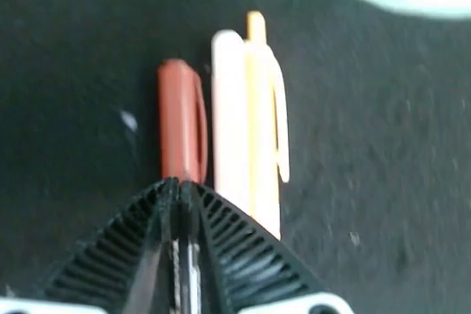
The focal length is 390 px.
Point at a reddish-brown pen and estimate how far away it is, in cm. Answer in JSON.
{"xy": [181, 121], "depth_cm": 13.5}
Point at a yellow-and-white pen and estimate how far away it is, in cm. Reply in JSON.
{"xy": [261, 144], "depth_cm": 14.9}
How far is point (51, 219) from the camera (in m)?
0.130
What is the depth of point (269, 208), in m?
0.148
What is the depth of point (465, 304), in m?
0.192
